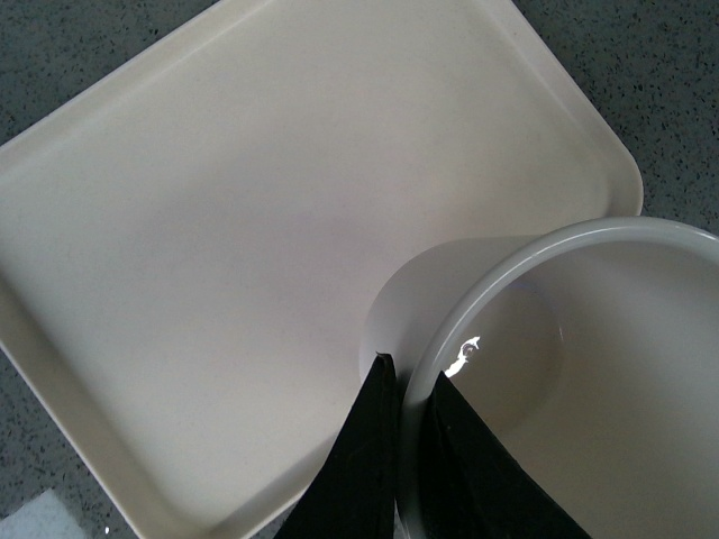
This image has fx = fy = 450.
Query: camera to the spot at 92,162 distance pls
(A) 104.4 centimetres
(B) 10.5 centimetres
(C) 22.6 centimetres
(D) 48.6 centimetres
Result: (C) 22.6 centimetres
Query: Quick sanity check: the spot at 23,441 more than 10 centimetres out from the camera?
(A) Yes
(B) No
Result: (A) Yes
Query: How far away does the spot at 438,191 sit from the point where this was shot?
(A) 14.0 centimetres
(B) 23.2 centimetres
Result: (B) 23.2 centimetres
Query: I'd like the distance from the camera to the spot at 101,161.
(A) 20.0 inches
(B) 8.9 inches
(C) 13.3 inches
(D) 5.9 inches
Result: (B) 8.9 inches
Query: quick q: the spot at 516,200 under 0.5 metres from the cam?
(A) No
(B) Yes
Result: (B) Yes
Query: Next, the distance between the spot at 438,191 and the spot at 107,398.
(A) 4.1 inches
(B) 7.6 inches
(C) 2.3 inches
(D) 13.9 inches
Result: (B) 7.6 inches
